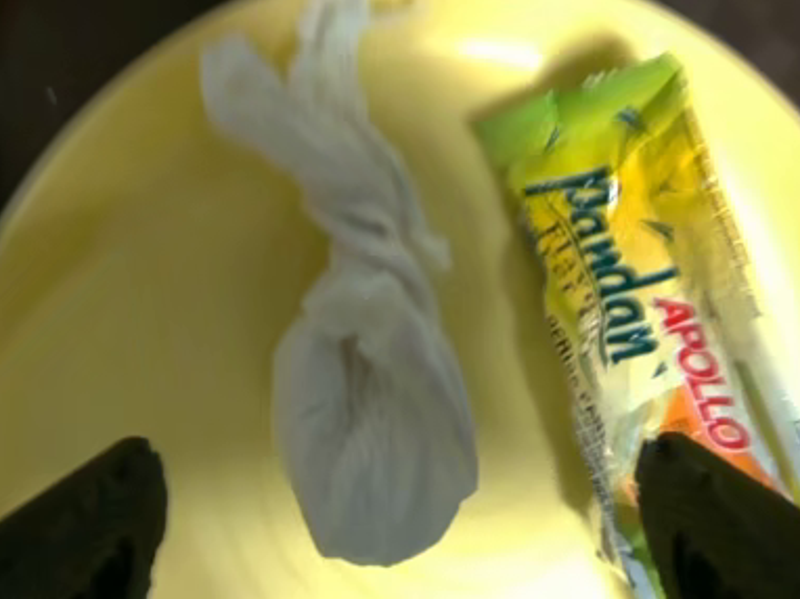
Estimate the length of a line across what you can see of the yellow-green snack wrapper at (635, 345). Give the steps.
Physical size ≈ 3.8 cm
Opposite edges: (565, 370), (755, 303)
Size in pixels = √((755 − 565)² + (370 − 303)²) = 201 px
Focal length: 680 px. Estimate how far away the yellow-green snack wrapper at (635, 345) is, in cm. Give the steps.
Distance = focal length × physical size / size in pixels = 680 × 3.8 / 201 = 12.9 cm
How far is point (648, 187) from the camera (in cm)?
13.7
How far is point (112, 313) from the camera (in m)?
0.125
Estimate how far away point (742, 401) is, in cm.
13.0
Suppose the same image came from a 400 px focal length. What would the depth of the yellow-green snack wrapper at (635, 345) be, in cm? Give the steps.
Distance = focal length × physical size / size in pixels = 400 × 3.8 / 201 = 7.6 cm
